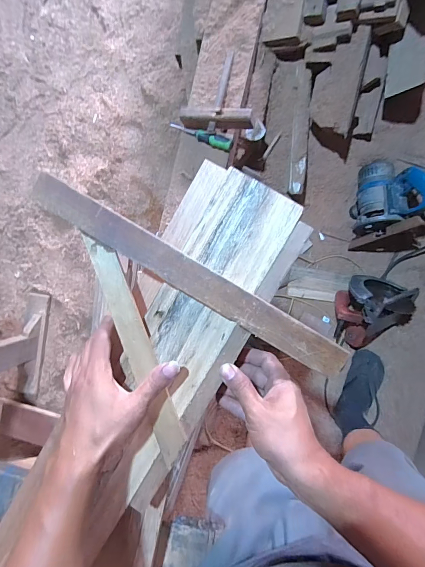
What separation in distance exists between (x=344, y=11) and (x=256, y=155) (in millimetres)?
397

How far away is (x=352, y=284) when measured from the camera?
1.064 m

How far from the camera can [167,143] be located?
3.878ft

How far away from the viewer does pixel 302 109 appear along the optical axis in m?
0.964

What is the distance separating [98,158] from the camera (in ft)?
4.080

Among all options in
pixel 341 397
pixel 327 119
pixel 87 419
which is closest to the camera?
pixel 87 419

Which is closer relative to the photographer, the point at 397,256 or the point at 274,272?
the point at 274,272

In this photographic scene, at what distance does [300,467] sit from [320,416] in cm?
94.3

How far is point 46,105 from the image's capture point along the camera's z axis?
125.1 cm

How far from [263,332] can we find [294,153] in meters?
0.766

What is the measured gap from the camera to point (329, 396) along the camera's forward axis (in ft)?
3.886

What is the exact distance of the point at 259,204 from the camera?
38.8 centimetres

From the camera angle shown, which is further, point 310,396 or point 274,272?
point 310,396

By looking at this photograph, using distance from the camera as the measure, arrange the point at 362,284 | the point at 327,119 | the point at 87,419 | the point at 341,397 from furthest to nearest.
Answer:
the point at 341,397 > the point at 362,284 > the point at 327,119 > the point at 87,419

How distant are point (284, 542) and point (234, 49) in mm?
1051

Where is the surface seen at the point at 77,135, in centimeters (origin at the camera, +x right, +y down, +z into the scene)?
(-50.1, -54.9, 124.5)

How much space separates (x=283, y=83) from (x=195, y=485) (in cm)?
137.9

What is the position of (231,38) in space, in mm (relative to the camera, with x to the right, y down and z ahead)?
(49, -638, 877)

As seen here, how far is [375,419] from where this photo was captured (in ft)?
3.700

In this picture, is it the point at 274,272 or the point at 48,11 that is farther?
the point at 48,11

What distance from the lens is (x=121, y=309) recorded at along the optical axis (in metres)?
0.406

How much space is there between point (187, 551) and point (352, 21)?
1.146m

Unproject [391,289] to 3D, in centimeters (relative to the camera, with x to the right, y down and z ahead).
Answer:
(59.6, 1.9, 112.0)
